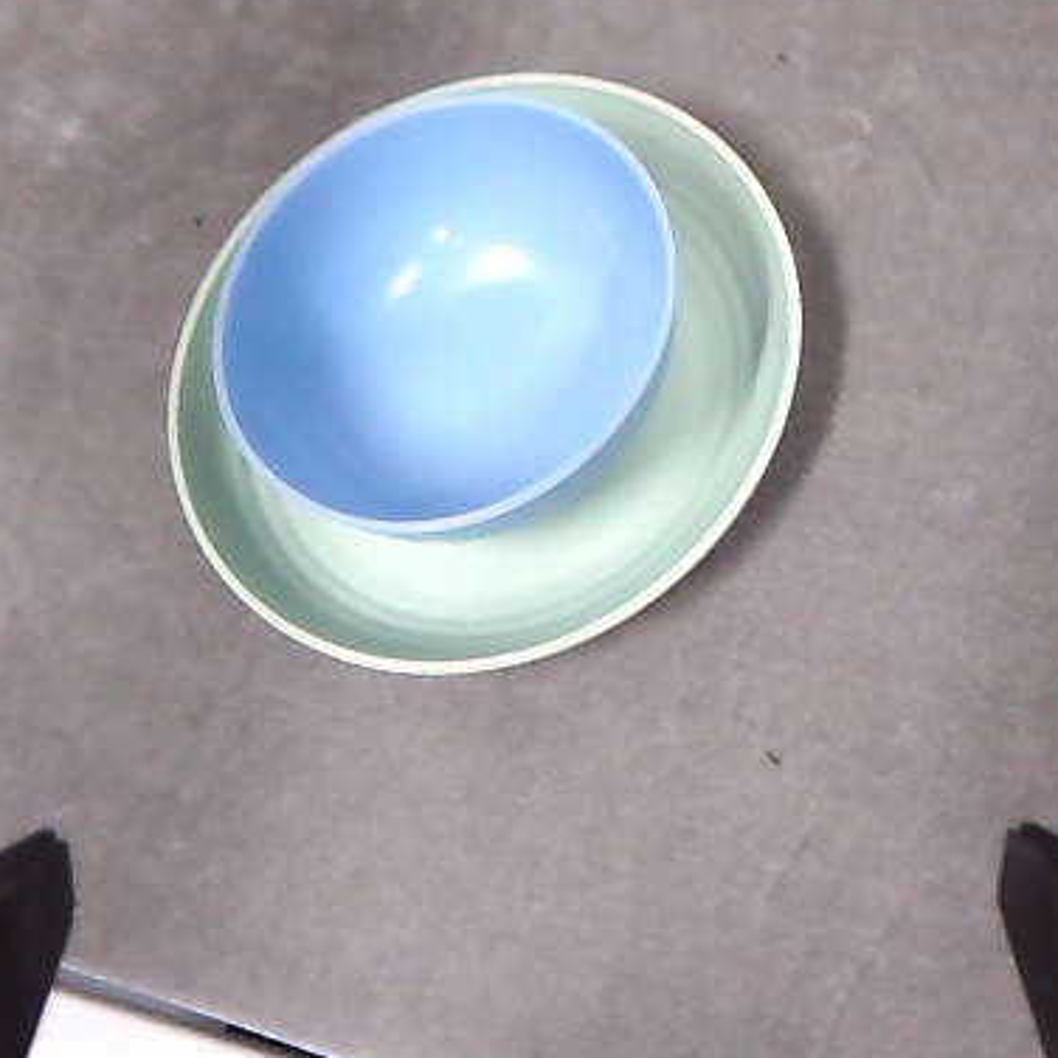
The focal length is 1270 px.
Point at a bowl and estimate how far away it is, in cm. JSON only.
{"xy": [445, 302], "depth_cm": 42.3}
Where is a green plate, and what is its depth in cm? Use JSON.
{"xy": [507, 595], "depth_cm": 37.9}
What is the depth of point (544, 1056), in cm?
33.7
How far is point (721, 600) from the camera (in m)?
0.364
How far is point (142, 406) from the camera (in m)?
0.443
